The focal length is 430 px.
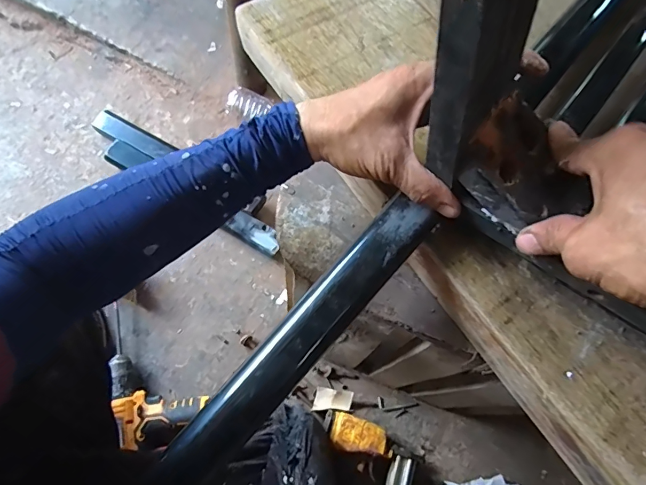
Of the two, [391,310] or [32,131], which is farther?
[32,131]

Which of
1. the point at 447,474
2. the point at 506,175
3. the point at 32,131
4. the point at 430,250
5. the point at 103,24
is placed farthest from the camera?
the point at 103,24

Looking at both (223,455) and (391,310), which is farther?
(391,310)

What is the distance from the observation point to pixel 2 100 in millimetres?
1008

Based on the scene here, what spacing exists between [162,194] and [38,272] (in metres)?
0.098

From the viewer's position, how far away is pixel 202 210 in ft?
1.084

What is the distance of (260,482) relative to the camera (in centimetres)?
53.6

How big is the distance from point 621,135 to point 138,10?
3.846 ft

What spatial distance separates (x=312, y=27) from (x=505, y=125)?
0.254 metres

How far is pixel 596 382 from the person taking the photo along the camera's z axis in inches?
12.76

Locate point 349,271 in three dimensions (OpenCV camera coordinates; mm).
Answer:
(20, 21, 317)

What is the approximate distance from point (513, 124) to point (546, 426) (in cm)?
23.7

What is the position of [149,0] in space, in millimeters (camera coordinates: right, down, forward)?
(-436, -607, 1069)

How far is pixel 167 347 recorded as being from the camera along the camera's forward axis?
79.3cm

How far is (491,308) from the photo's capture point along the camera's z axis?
0.339 metres

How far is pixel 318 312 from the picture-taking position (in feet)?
1.023

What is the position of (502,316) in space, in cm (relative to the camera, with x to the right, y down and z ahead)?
(14.2, 5.8, 33.7)

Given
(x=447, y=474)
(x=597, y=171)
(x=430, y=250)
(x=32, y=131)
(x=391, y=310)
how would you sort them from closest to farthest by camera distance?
(x=597, y=171), (x=430, y=250), (x=391, y=310), (x=447, y=474), (x=32, y=131)

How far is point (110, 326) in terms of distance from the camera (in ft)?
2.609

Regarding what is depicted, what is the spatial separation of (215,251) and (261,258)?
9.6cm

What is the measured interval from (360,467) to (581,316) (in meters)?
0.504

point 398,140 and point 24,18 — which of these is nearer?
point 398,140

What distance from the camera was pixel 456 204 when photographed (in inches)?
11.95
